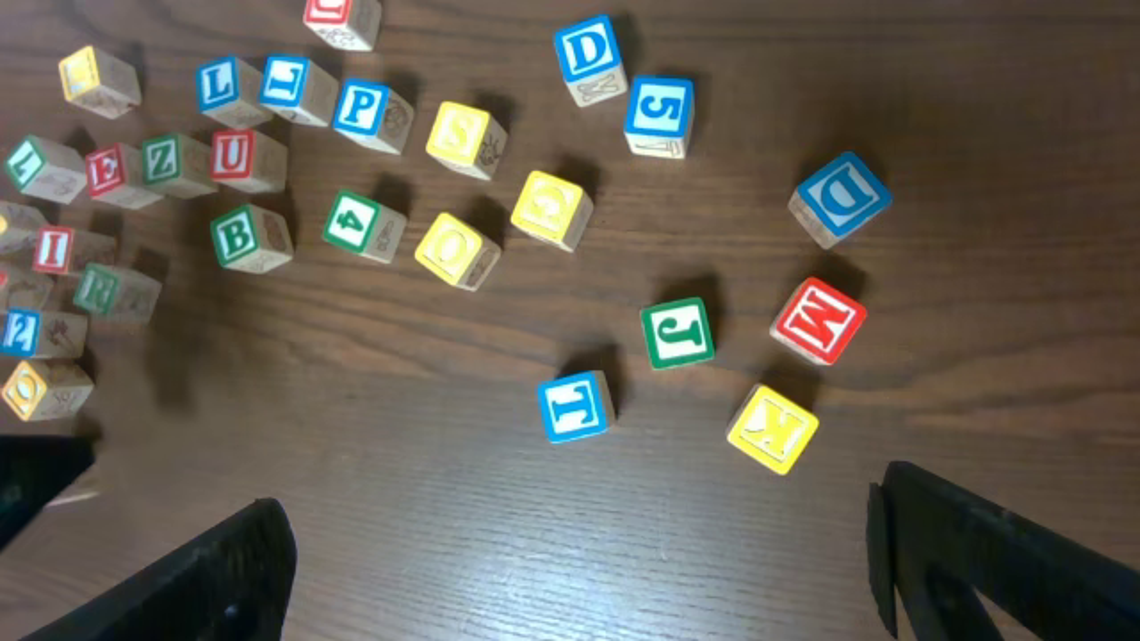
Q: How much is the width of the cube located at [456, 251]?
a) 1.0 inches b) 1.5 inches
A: b)
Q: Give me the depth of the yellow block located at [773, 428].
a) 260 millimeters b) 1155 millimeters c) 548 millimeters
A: a)
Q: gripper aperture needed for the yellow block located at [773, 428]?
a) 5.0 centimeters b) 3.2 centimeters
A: b)
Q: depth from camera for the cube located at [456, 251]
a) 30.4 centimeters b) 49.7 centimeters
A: a)
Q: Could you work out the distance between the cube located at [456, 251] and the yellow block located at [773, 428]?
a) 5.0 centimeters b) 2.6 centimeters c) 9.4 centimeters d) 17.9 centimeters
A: d)
